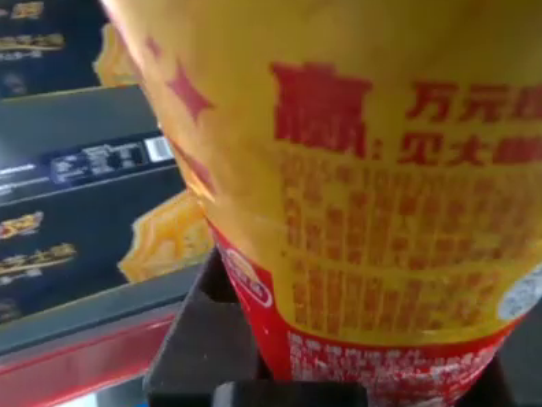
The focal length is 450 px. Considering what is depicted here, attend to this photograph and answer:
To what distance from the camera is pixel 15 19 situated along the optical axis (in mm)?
384

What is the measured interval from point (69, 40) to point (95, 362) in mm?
271

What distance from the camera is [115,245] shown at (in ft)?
0.96

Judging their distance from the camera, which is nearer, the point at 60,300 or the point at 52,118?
the point at 60,300

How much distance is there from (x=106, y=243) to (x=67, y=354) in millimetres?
80

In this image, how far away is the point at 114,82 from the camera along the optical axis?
1.489 feet

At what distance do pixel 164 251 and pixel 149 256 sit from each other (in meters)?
0.01

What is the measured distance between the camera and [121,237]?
28.8cm

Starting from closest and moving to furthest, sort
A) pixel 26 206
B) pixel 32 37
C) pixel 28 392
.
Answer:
pixel 26 206 → pixel 28 392 → pixel 32 37

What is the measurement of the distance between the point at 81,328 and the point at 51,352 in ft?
0.07

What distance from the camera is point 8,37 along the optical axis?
39.1 centimetres

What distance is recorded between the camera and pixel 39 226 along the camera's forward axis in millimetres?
259

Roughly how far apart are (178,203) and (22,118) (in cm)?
23.3

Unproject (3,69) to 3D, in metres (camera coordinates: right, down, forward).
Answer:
(-0.227, -0.115, 0.408)

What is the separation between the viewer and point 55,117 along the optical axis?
43.3 centimetres

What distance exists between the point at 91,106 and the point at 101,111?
12 mm

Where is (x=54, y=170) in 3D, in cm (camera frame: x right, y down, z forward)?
(-11.7, -1.8, 25.8)

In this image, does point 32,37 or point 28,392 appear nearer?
point 28,392

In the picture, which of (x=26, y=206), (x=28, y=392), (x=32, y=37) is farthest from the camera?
(x=32, y=37)

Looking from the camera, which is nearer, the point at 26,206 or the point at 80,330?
the point at 26,206

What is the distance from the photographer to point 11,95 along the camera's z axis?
428mm

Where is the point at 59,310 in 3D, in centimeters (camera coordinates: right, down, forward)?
(-13.7, 7.0, 31.3)

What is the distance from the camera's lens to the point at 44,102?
1.447 ft
